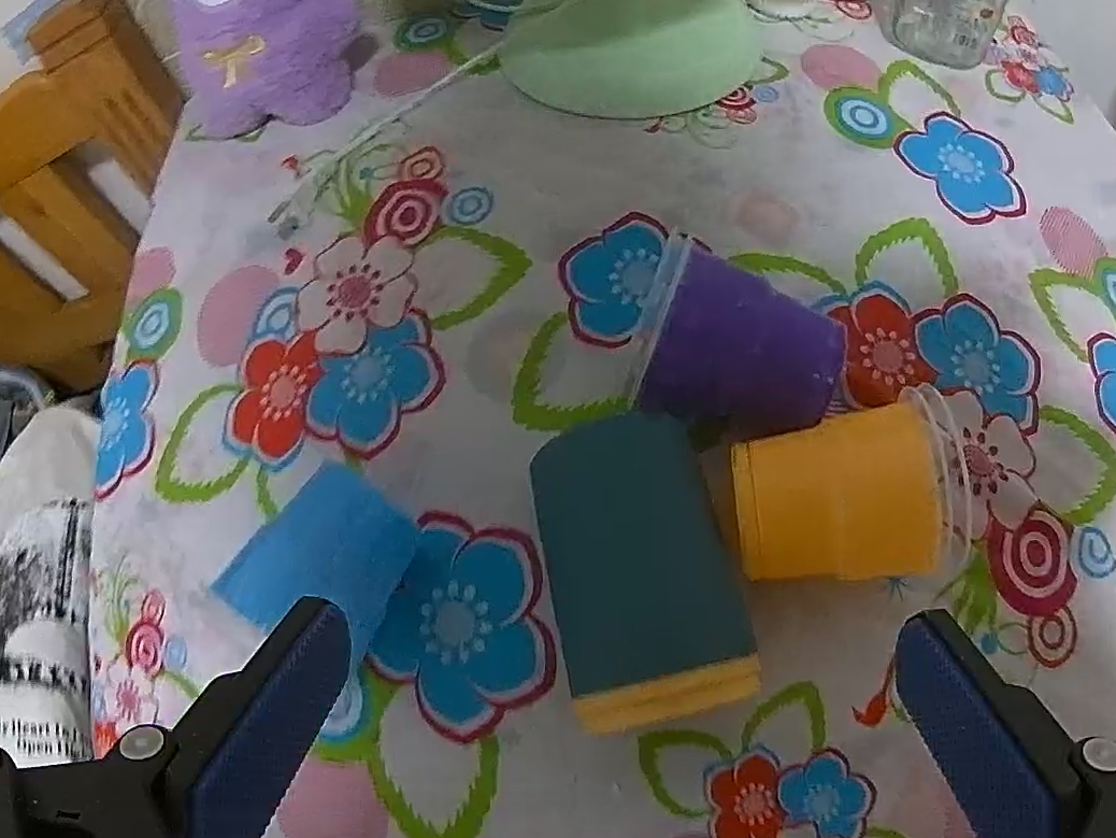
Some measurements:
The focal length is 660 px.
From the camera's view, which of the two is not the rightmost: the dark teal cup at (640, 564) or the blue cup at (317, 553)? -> the blue cup
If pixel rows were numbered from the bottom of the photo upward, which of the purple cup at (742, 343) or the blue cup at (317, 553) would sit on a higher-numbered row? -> the purple cup
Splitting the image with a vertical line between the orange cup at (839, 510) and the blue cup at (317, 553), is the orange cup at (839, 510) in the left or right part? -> right
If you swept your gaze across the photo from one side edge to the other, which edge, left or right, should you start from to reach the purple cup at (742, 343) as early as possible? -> right
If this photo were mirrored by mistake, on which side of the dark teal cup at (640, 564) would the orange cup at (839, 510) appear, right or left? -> left
